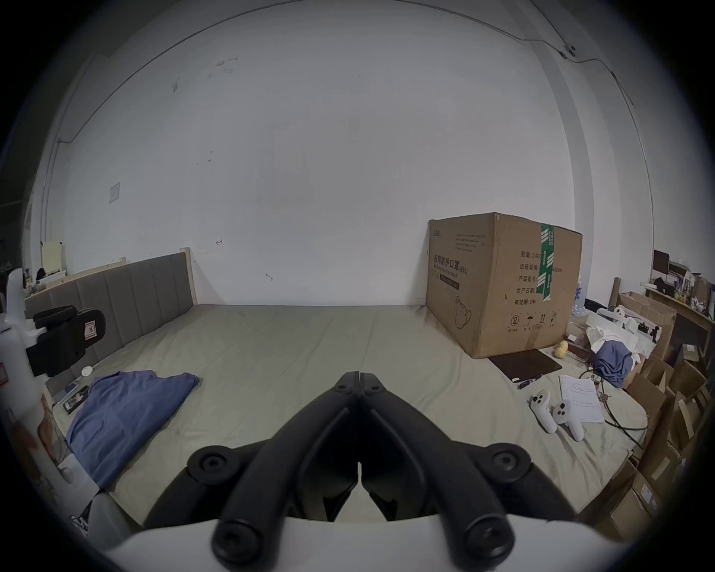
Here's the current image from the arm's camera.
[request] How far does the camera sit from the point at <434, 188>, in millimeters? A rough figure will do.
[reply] Looks like 1058 mm.
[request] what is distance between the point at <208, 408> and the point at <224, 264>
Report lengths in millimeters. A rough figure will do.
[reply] Estimated: 987 mm.
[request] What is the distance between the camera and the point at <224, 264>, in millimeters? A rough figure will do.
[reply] It's about 1146 mm away.
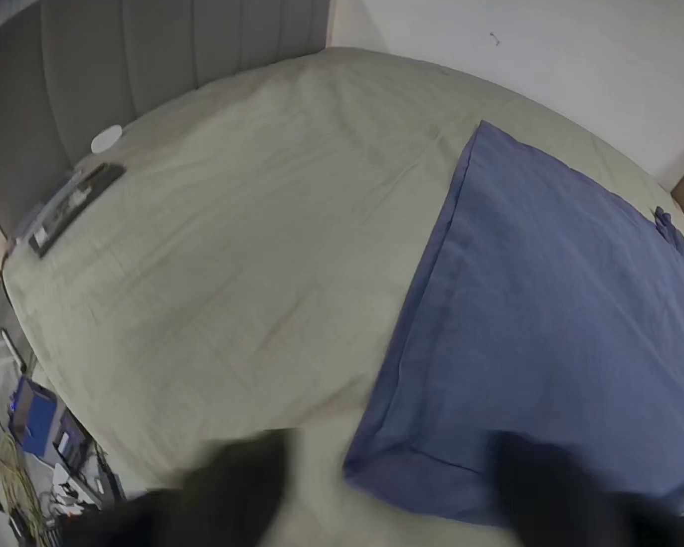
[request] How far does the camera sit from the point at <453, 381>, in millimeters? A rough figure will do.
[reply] Looks like 151 mm.
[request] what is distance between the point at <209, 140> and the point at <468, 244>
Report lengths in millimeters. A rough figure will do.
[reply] Estimated: 335 mm.
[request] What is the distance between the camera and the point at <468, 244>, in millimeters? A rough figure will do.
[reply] It's about 221 mm away.
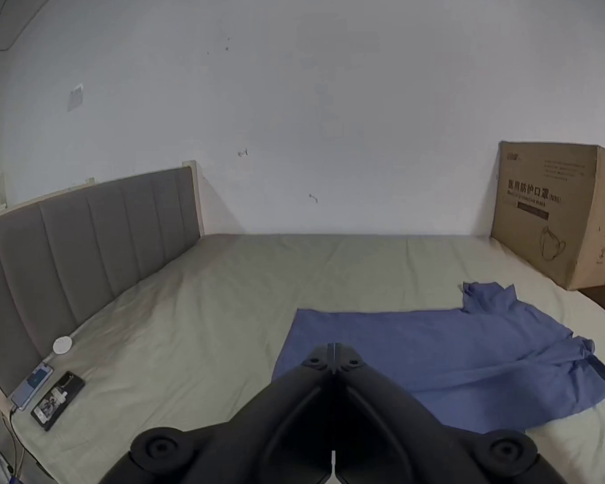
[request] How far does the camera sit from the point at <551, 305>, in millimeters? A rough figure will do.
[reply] Looks like 456 mm.
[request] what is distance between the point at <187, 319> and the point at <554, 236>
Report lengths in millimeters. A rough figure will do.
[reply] Estimated: 1189 mm.
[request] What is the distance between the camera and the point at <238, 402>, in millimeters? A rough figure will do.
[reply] It's about 355 mm away.
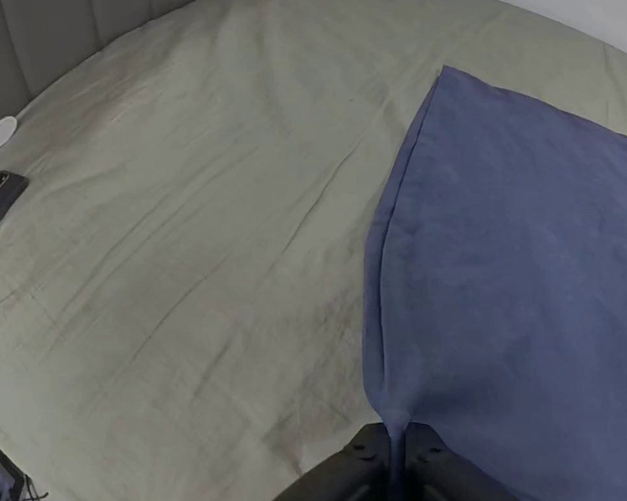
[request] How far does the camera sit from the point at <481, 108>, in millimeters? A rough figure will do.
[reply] Looks like 382 mm.
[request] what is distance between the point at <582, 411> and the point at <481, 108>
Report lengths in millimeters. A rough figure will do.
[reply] Estimated: 348 mm.
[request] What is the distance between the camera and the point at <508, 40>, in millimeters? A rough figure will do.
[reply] It's about 547 mm away.
